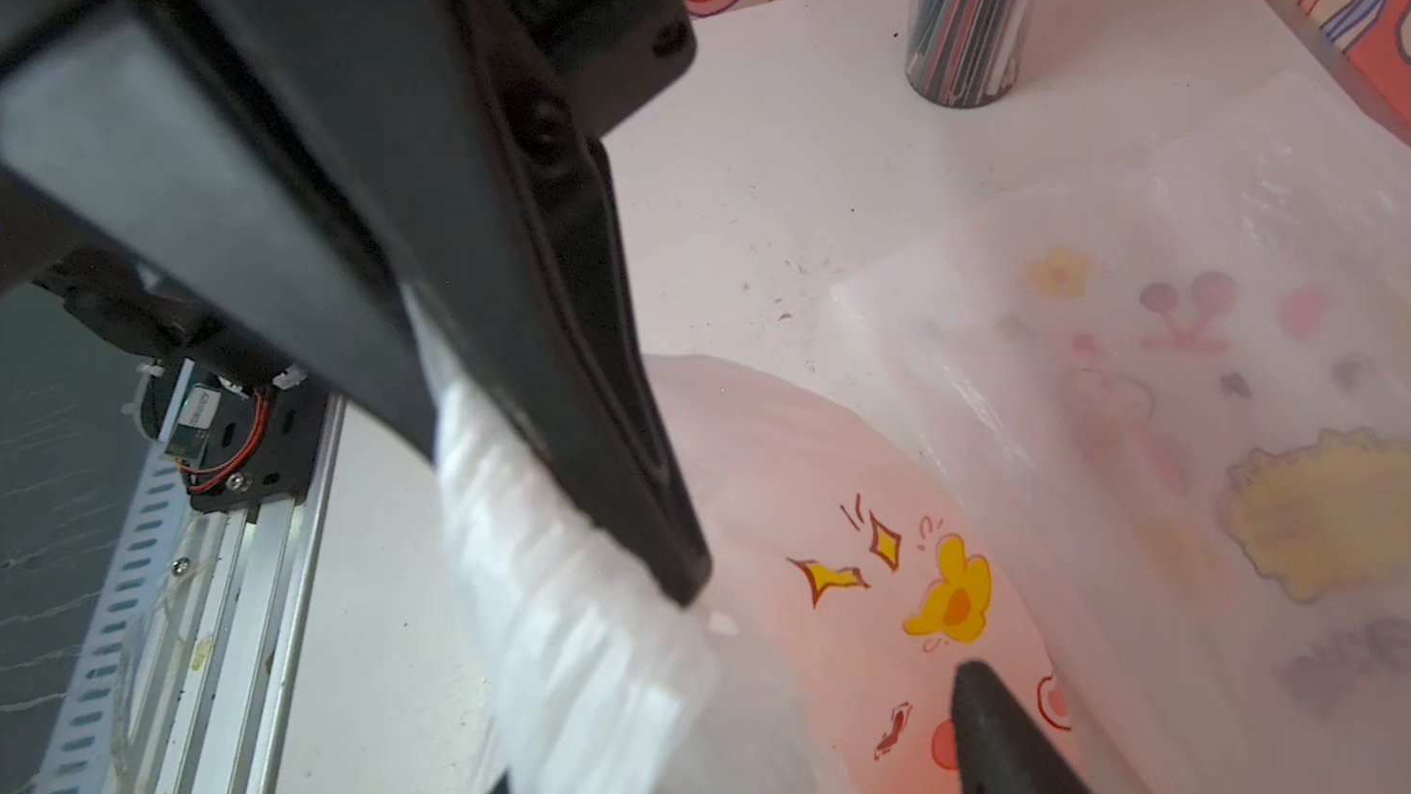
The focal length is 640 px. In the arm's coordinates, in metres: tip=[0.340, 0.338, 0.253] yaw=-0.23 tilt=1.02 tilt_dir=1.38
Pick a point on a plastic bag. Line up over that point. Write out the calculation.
Plastic bag: at (1337, 478)
Going straight down, the gripper lands at: (817, 741)
Offset right in the image ≈ 0.266 m
Offset up in the image ≈ 0.109 m
Image right, in the arm's axes = (cos(yaw), sin(yaw)) = (cos(-0.23), sin(-0.23)) = (0.974, -0.228)
Image up, in the arm's axes = (-sin(yaw), cos(yaw)) = (0.228, 0.974)
Move = offset right × image right + offset up × image up = 0.266 × (0.974, -0.228) + 0.109 × (0.228, 0.974) = (0.284, 0.046) m
Target = tip + move = (0.340, 0.338) + (0.284, 0.046) = (0.624, 0.384) m
Length of the move = √(0.284² + 0.046²) = 0.288 m
Lined up already (within 0.02 m)? 0.288 ≥ 0.02, so no
